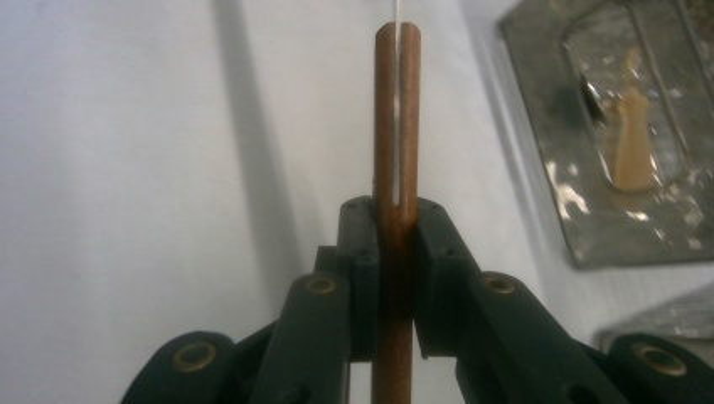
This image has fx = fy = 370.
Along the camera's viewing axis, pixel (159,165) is 5 inches out.
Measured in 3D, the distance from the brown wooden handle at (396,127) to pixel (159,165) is 3 inches.
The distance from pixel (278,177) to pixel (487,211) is 4 inches.
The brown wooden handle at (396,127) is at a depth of 3 inches.
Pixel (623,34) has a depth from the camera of 6 inches.
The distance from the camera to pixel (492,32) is 8 inches.
